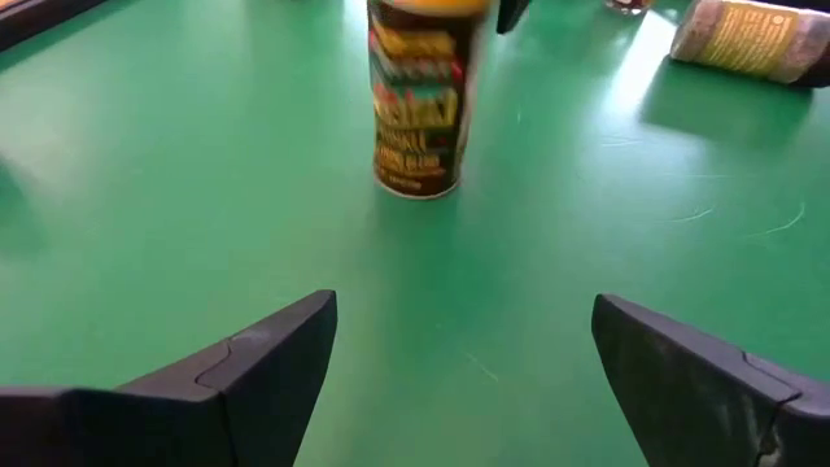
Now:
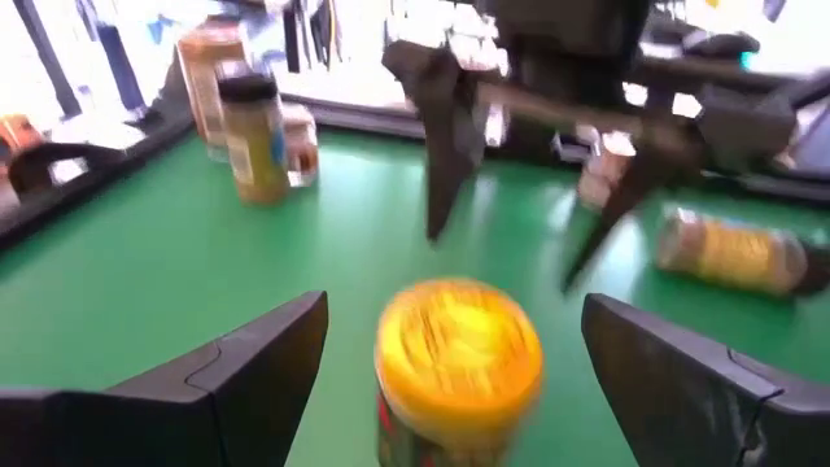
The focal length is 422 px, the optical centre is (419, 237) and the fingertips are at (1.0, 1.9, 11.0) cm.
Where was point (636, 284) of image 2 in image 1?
[652, 85]
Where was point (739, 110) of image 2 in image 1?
out of view
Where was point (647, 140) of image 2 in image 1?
out of view
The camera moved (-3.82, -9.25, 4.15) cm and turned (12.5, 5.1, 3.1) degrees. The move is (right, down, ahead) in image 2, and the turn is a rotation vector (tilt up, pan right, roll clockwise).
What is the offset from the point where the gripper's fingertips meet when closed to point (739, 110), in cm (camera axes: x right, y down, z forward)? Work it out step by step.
Match in image 1: out of view, so can't triangulate
Depth by eye ≈ 15.5 cm
Right of the camera ≈ 12.0 cm
Down from the camera ≈ -4.7 cm
Offset = (right, down, depth) - fingertips = (12.0, -4.7, 15.5) - (1.0, 1.9, 11.0) = (11.0, -6.6, 4.5) cm
Between the fingers? no
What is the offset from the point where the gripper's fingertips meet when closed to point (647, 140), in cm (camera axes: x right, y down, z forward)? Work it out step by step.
Match in image 1: out of view, so can't triangulate
Depth by eye ≈ 17.4 cm
Right of the camera = (x - centre x) × depth / focal length = (647 - 419) × 17.4 / 422 = 9.4 cm
Down from the camera = (y - centre y) × depth / focal length = (140 - 237) × 17.4 / 422 = -4.0 cm
Offset = (right, down, depth) - fingertips = (9.4, -4.0, 17.4) - (1.0, 1.9, 11.0) = (8.4, -5.9, 6.4) cm
Between the fingers? no
